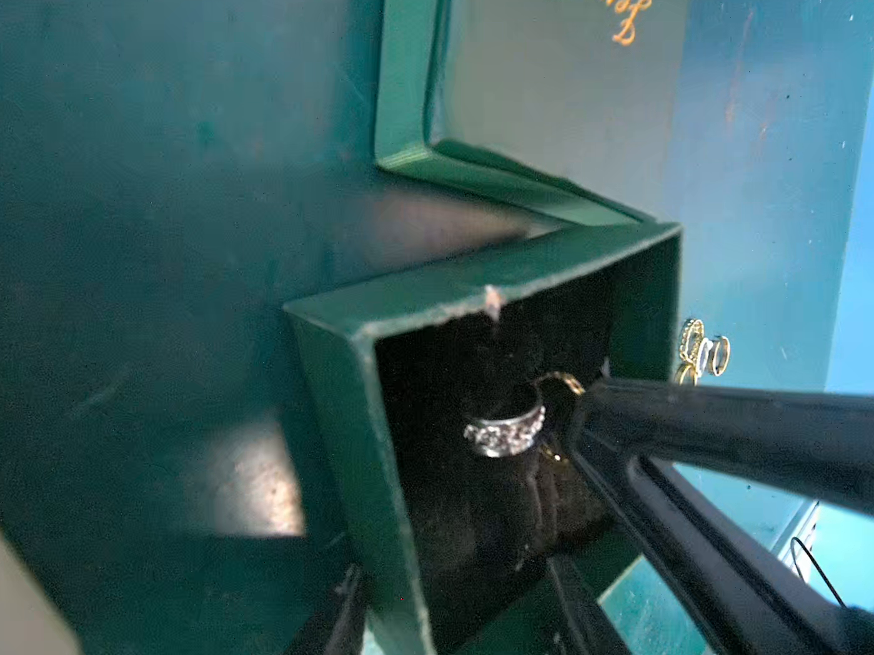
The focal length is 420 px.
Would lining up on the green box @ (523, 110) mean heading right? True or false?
True.

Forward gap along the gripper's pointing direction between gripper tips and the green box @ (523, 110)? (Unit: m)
Looks like 0.023m.

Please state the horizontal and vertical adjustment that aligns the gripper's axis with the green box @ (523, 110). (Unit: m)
You'd move 0.012m right and 0.085m up.

